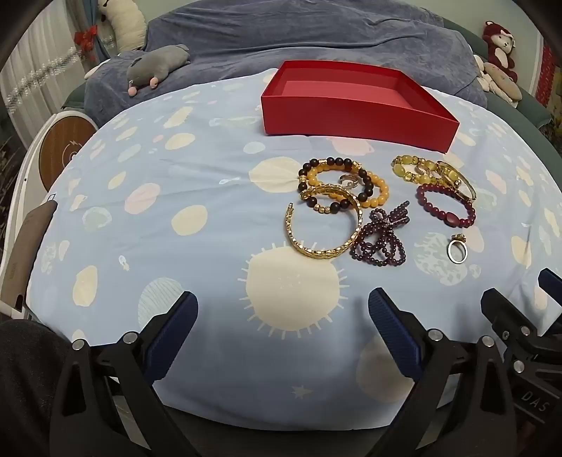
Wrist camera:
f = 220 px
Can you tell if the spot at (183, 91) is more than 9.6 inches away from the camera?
yep
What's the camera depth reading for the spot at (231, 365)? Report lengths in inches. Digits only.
4.3
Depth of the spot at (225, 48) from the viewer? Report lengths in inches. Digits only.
36.4
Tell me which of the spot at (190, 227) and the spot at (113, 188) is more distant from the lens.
spot at (113, 188)
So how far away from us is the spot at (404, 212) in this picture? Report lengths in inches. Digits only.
5.9
